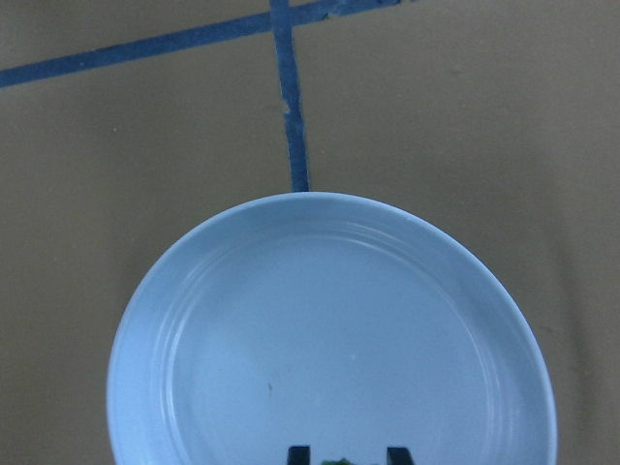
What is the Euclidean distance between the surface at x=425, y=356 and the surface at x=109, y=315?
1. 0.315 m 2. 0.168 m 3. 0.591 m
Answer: 2.
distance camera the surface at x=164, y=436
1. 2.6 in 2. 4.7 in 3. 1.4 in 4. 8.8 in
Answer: 4.
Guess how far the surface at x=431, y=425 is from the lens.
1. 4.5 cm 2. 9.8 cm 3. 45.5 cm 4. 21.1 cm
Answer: 4.
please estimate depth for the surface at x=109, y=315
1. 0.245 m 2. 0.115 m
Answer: 1.
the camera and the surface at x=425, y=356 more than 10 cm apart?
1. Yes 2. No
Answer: 1.
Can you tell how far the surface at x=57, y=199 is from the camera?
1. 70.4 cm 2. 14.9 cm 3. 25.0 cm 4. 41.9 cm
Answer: 3.
